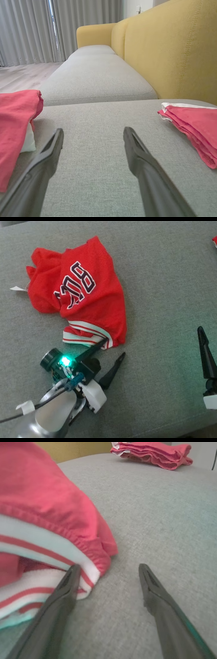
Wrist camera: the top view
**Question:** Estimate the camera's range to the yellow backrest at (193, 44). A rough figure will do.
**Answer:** around 52 centimetres

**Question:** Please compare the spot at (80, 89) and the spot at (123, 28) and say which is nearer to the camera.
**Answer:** the spot at (80, 89)

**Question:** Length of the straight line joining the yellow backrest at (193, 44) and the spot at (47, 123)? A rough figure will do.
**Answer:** around 51 centimetres

